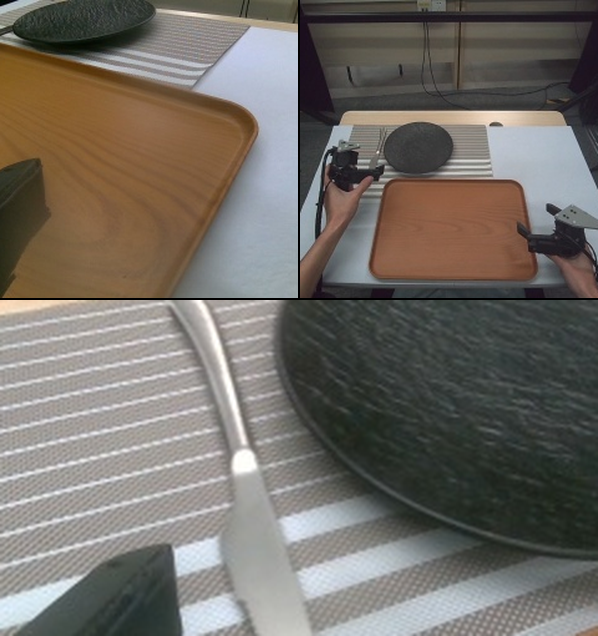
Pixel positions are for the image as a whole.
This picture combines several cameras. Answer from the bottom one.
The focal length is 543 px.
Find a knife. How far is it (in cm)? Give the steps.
Pixel: (262, 562)
Edge pixels: (227, 570), (284, 551)
Size in the image = sqrt((284 - 227)^2 + (570 - 551)^2) = 60 px
Physical size ≈ 1.9 cm
Distance = focal length * physical size / size in the image = 543 * 1.9 / 60 = 17.2 cm
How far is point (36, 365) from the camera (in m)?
0.226
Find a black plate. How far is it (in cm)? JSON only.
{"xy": [551, 388], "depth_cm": 21.1}
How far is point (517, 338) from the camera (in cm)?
22.9
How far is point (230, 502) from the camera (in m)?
0.192
